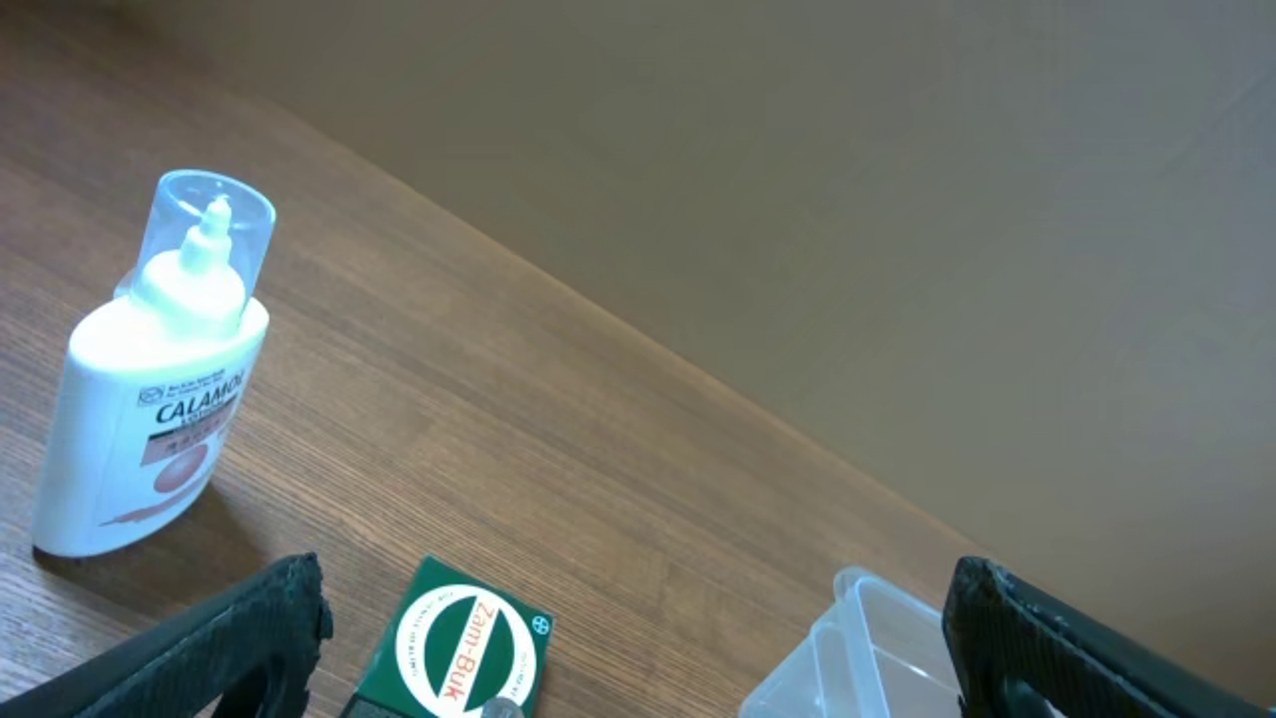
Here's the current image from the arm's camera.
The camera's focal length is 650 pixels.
**Question:** Say which is more distant from the camera: the white calamine bottle or the container located at [866, 669].
**Answer:** The container.

**Question:** Looking at the white calamine bottle, how wide is it? No need to be exact.
**Answer:** My estimate is 5 cm.

**Question:** Distance of the green box from the lens? No need to be exact.
**Answer:** Close to 24 cm.

